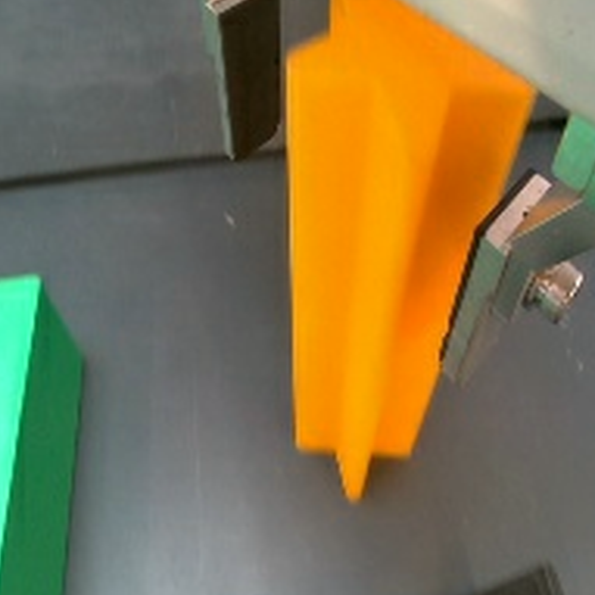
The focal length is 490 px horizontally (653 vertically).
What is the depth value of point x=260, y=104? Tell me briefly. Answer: Around 143mm.
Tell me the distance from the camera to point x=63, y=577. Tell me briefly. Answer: Maybe 200mm.
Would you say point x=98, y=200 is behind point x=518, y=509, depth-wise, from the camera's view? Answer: yes
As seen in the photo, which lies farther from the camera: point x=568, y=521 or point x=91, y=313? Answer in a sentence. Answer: Point x=91, y=313 is further away.
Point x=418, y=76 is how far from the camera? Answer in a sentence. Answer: That's 104mm.
